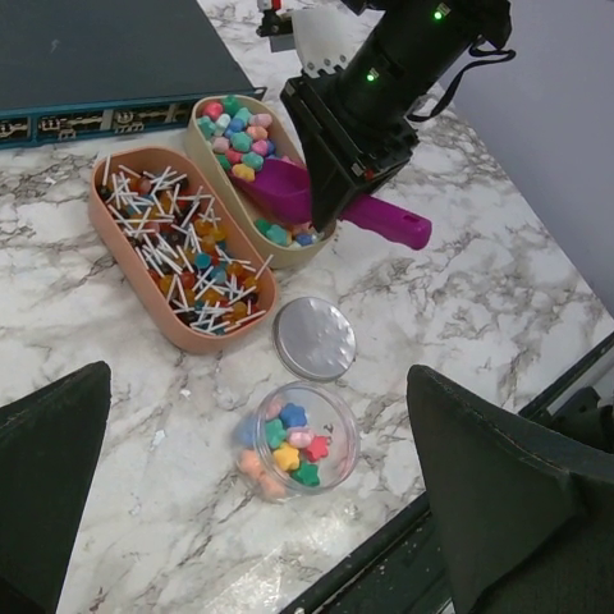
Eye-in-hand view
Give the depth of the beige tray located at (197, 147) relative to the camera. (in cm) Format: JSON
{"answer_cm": 49.0}
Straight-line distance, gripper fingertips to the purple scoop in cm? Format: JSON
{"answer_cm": 37.0}
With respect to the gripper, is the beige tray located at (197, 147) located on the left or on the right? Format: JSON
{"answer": "left"}
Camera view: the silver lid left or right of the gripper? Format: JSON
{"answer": "right"}
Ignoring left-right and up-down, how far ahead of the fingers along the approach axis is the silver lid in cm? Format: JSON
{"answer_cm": 20.2}
